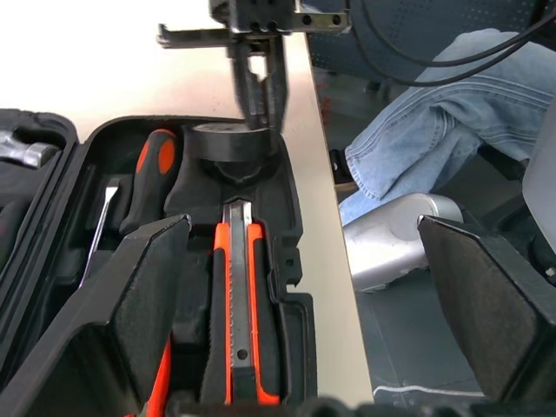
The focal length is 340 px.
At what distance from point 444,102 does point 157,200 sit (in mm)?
548

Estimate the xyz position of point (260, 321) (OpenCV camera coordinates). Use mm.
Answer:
(-9, 58, 180)

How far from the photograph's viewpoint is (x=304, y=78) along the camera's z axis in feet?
1.14

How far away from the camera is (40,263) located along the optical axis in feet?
0.58

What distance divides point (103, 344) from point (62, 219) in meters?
0.17

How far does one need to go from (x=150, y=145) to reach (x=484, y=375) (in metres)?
0.23

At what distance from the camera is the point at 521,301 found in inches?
2.43

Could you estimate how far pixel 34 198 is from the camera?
20.1 cm

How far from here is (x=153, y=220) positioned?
20.7cm

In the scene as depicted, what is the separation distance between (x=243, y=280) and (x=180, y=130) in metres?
0.13

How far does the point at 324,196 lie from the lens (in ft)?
0.84

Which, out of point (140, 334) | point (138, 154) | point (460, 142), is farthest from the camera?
point (460, 142)

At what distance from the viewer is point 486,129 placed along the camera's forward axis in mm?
586

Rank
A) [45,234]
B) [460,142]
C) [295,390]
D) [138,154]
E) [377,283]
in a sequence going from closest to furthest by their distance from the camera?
1. [295,390]
2. [45,234]
3. [138,154]
4. [377,283]
5. [460,142]

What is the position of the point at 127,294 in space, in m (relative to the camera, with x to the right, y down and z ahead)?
(-0.028, 0.016, 0.063)

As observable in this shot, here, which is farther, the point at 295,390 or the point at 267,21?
the point at 267,21

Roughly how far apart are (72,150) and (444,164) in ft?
2.02

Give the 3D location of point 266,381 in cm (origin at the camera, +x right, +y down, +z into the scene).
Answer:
(-0.6, 8.1, 16.3)

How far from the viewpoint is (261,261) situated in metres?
0.20

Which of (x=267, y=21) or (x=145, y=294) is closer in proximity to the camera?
(x=145, y=294)

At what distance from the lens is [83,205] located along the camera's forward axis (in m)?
0.21

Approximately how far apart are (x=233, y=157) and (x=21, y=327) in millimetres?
141

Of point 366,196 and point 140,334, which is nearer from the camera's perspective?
point 140,334
